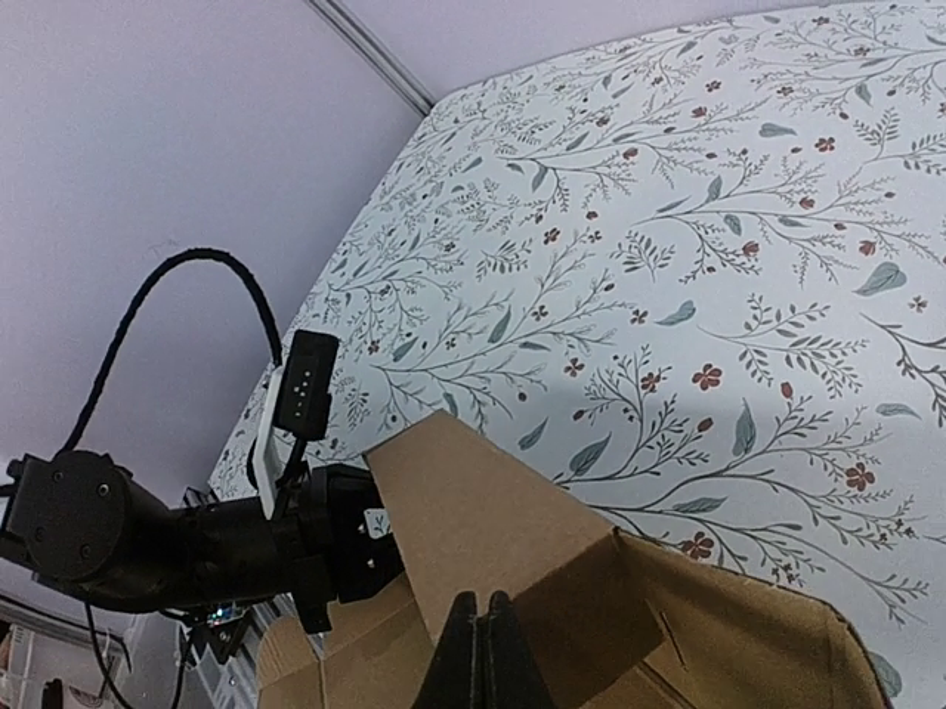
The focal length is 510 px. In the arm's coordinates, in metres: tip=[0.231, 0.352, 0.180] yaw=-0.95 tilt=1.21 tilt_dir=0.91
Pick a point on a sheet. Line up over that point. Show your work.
Sheet: pixel (652, 254)
Where the gripper would land: (539, 621)
Offset right in the picture ≈ 0.032 m
Offset up in the picture ≈ 0.245 m
Picture right, in the arm's axes = (cos(yaw), sin(yaw)) = (cos(-0.95), sin(-0.95)) = (0.582, -0.813)
Picture up, in the arm's axes = (-sin(yaw), cos(yaw)) = (0.813, 0.582)
Move = offset right × picture right + offset up × picture up = 0.032 × (0.582, -0.813) + 0.245 × (0.813, 0.582) = (0.218, 0.117) m
Target = tip + move = (0.231, 0.352) + (0.218, 0.117) = (0.449, 0.469) m
Distance to move = √(0.218² + 0.117²) = 0.247 m
Lined up already (within 0.02 m)? 0.247 ≥ 0.02, so no
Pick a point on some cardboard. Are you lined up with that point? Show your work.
Cardboard: pixel (631, 624)
Where the gripper would land: (539, 621)
Offset right in the picture ≈ 0.014 m
Offset up in the picture ≈ -0.001 m
Picture right, in the arm's axes = (cos(yaw), sin(yaw)) = (cos(-0.95), sin(-0.95)) = (0.582, -0.813)
Picture up, in the arm's axes = (-sin(yaw), cos(yaw)) = (0.813, 0.582)
Move = offset right × picture right + offset up × picture up = 0.014 × (0.582, -0.813) + (-0.001) × (0.813, 0.582) = (0.007, -0.012) m
Target = tip + move = (0.231, 0.352) + (0.007, -0.012) = (0.238, 0.340) m
Distance to move = √(0.007² + (-0.012)²) = 0.014 m
Lined up (within 0.02 m)? 0.014 < 0.02, so yes
